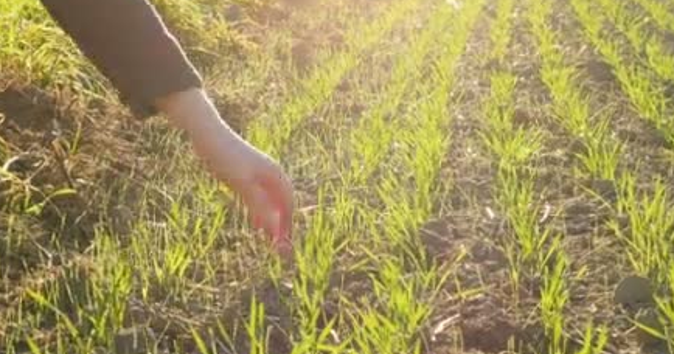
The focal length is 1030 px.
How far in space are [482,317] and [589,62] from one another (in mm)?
2852

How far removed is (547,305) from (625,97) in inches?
84.6

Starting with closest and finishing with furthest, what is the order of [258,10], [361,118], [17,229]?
1. [17,229]
2. [361,118]
3. [258,10]

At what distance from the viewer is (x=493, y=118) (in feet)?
10.6

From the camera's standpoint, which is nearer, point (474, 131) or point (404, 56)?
point (474, 131)

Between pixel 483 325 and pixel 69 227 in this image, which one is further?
pixel 69 227

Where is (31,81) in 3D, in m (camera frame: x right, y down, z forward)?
(-0.93, -0.29, 3.20)

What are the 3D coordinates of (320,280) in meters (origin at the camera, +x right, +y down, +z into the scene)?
(-0.03, 0.19, 1.92)

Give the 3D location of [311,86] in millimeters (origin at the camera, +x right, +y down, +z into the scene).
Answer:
(-99, -353, 4031)

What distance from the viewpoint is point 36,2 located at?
13.8 ft

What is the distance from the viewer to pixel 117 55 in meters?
1.45

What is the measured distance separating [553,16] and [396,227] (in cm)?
451

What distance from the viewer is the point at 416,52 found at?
16.0ft

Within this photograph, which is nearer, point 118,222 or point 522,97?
point 118,222

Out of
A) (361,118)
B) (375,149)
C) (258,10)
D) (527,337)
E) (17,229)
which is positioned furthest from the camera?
(258,10)

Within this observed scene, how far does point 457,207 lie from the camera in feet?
8.23

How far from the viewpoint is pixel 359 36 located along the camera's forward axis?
18.5 ft

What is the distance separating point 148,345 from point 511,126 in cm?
181

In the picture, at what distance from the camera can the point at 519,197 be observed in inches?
88.1

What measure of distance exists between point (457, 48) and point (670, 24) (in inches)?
52.9

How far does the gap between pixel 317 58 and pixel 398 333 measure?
3.46 meters

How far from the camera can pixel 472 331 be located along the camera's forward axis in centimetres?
177

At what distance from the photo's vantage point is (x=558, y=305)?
1716 mm
